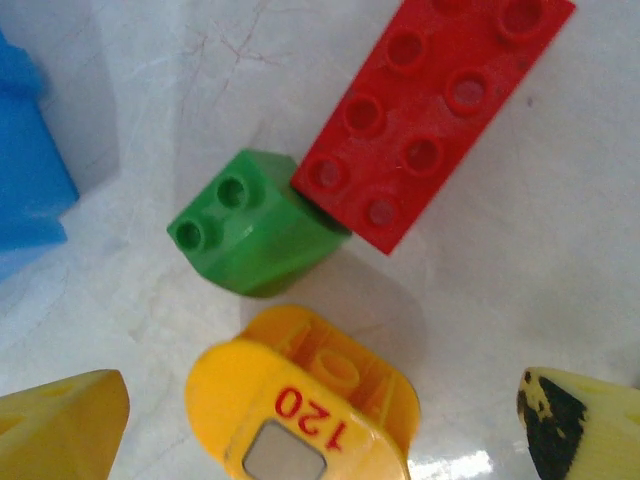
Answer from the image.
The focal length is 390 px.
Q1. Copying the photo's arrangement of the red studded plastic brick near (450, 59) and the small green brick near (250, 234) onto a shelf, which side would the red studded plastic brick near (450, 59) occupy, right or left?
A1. right

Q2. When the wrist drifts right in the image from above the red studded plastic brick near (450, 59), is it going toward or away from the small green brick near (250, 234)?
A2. away from

